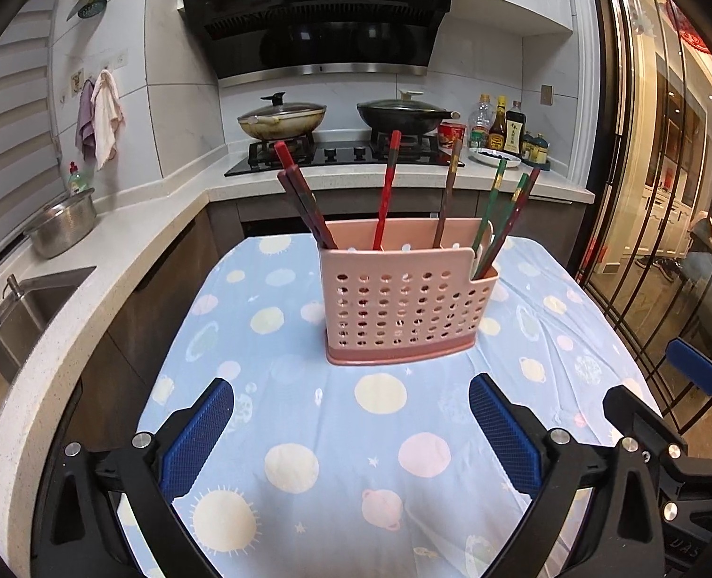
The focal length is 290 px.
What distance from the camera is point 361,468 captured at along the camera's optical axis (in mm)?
225

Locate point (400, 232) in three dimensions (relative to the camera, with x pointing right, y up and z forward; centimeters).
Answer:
(4.7, 5.9, 29.6)

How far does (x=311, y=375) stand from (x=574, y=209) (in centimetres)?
108.1

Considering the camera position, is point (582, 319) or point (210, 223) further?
point (210, 223)

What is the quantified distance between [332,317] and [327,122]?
1.156 m

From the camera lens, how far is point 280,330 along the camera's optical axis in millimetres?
361

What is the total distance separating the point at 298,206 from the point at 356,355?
182 millimetres

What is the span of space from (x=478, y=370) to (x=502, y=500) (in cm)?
15.7

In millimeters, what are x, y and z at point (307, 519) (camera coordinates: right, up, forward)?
(-39, -193, 184)

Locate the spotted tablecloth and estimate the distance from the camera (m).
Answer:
(301, 458), 0.231 m

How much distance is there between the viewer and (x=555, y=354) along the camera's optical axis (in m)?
0.318

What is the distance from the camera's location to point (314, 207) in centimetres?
20.2

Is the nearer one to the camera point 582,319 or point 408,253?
point 408,253

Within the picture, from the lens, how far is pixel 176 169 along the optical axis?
74.2cm

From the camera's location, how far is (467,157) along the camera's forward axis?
3.151 ft

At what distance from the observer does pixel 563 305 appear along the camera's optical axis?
1.302 ft

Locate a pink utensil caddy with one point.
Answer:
[405, 293]

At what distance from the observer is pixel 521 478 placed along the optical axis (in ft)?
0.207
